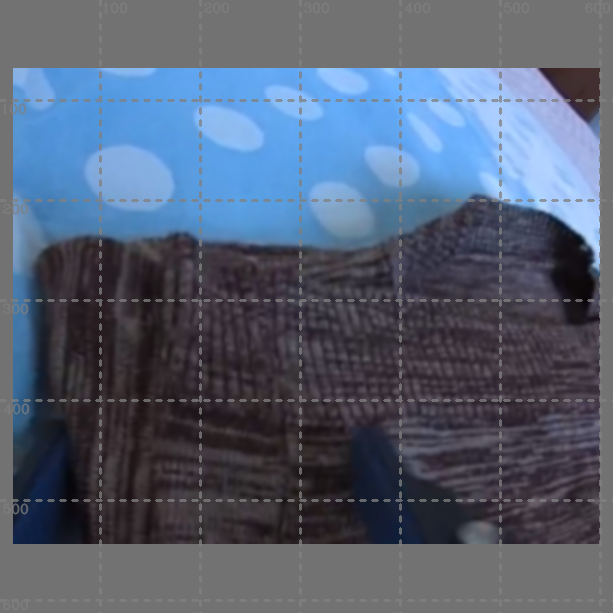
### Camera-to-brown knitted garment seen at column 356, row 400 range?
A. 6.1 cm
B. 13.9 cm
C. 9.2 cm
B.

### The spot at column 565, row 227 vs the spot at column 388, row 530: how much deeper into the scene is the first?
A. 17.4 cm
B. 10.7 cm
A.

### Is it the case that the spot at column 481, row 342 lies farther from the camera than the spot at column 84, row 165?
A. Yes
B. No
A.

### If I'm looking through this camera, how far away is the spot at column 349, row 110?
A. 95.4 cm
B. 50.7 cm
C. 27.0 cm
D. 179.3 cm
C.

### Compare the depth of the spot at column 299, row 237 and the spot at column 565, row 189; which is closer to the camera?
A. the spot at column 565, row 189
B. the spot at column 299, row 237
B.

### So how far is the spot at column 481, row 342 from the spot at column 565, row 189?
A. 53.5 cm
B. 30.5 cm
B.

